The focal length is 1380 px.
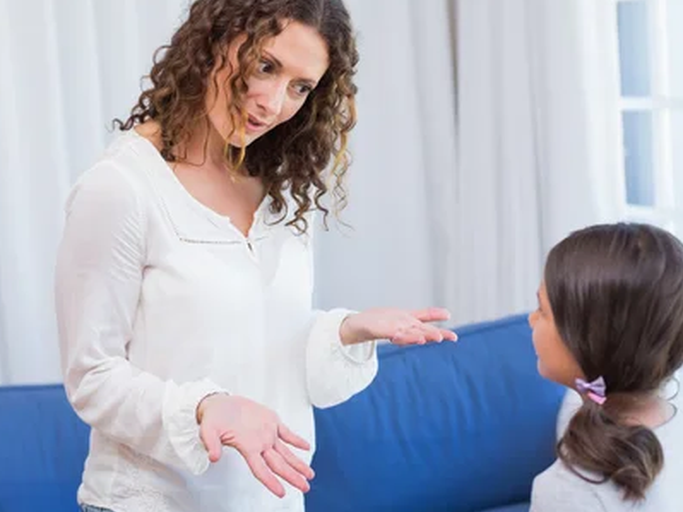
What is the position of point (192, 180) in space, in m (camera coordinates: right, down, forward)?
(-0.20, -0.10, 1.88)

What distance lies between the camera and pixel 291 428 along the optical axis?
1903mm

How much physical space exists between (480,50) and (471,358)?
1004mm

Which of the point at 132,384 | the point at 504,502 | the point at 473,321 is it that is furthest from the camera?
the point at 473,321

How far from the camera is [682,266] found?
1623mm

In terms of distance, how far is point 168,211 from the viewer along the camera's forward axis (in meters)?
1.79

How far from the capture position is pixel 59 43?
3425 millimetres

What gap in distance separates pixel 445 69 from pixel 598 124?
60 centimetres

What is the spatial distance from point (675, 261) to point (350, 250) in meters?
2.34

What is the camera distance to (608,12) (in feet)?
11.4

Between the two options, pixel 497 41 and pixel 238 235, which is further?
pixel 497 41

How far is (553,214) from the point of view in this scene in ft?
11.8

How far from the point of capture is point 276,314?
188 cm

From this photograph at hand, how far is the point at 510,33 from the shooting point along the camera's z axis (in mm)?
3679

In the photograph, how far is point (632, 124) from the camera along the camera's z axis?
3673 millimetres

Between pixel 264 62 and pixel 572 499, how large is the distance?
2.36 ft

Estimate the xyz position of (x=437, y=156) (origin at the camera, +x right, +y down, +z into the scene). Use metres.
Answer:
(0.28, -0.29, 3.99)

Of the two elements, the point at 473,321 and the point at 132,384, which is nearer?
the point at 132,384

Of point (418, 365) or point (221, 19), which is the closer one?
point (221, 19)

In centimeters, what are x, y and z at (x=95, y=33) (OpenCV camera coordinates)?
(-61, -56, 345)

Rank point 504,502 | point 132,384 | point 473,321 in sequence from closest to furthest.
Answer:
point 132,384
point 504,502
point 473,321

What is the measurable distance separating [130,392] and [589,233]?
0.59 meters

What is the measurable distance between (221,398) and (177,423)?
2.6 inches
